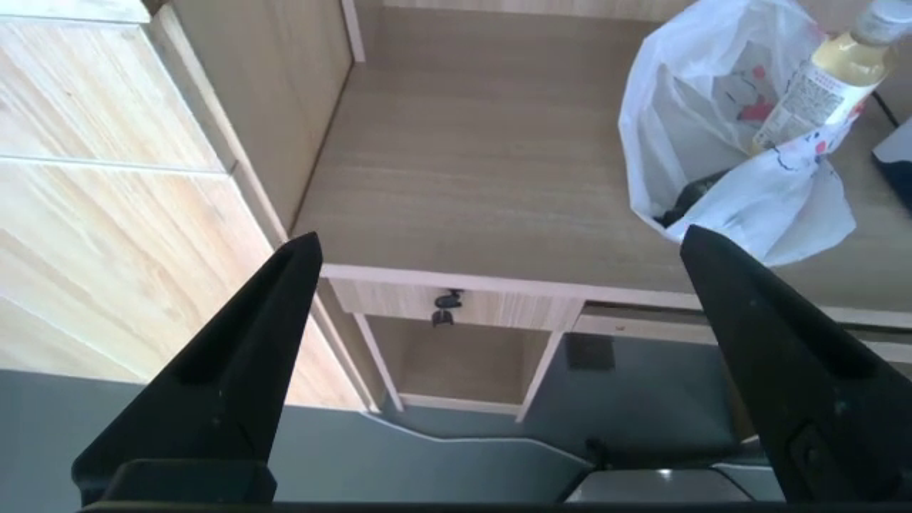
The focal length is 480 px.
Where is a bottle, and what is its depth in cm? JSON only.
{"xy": [852, 61], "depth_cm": 44.6}
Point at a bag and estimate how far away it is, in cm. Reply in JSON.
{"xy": [720, 59], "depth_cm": 60.9}
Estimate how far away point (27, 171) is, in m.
0.42
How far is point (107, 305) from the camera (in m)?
0.67
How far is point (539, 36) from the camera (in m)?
0.69
